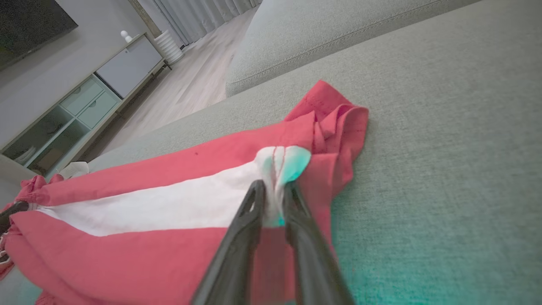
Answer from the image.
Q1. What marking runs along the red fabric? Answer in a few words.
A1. A wide white stripe

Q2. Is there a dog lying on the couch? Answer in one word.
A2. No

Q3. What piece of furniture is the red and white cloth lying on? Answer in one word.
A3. Sofa

Q4. From this vantage point, how far off is the spot at column 100, row 260, in m?
A4. 0.131 meters.

Q5. Is the spot at column 409, row 192 at a shallower depth than the spot at column 37, row 168? Yes or no?
A5. Yes.

Q6. For this image, is the camera closer to the garment at pixel column 148, row 253 or not, when compared with the spot at column 53, row 144? Yes or no?
A6. Yes.

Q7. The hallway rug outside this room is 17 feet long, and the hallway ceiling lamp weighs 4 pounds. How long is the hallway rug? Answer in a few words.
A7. 17 feet

